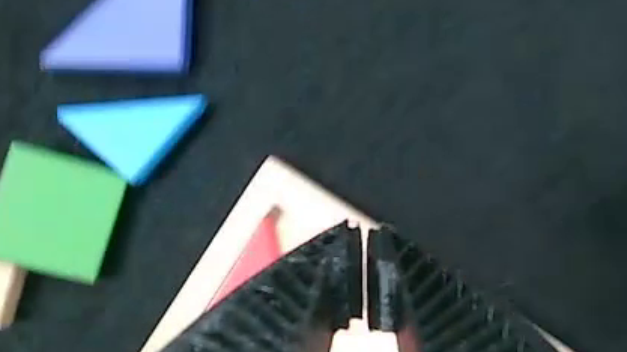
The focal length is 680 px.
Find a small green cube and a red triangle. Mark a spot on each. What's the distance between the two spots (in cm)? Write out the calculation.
Small green cube: at (54, 203), depth ≈ 22.5 cm
Red triangle: at (262, 248), depth ≈ 23.4 cm
Difference in the image plane ≈ 6.8 cm
Depth difference = 23.4 - 22.5 = 0.9 cm
Distance = sqrt(difference in the image plane^2 + depth difference^2) = sqrt(6.8^2 + 0.9^2) = 6.9 cm
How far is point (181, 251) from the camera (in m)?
0.238
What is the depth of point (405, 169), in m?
0.238
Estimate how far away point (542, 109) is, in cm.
23.8
